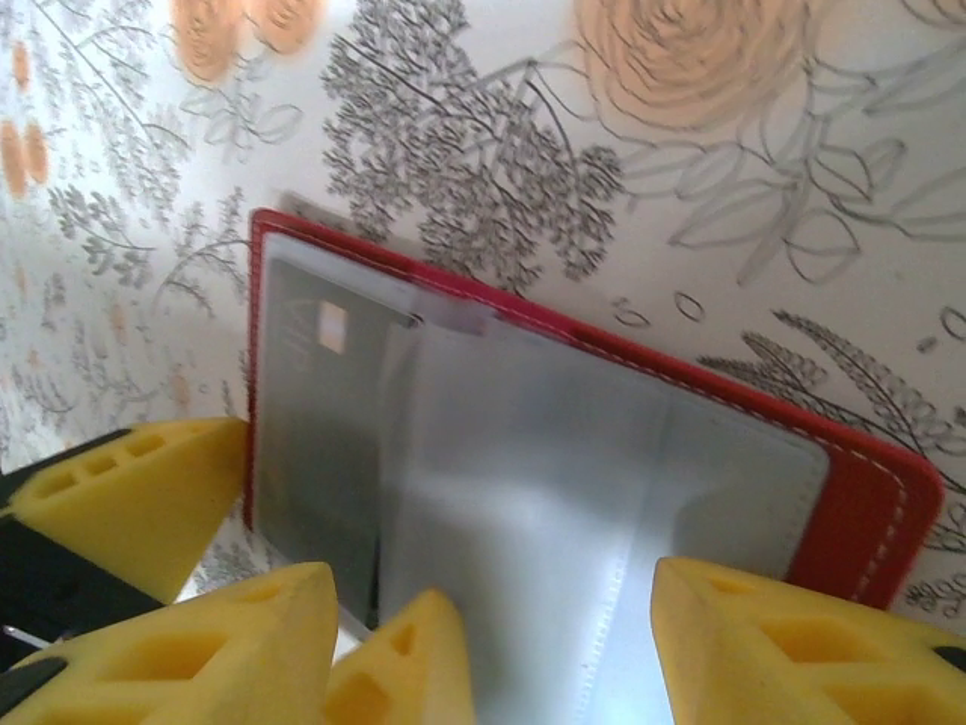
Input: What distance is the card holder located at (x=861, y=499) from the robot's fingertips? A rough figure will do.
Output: around 5 cm
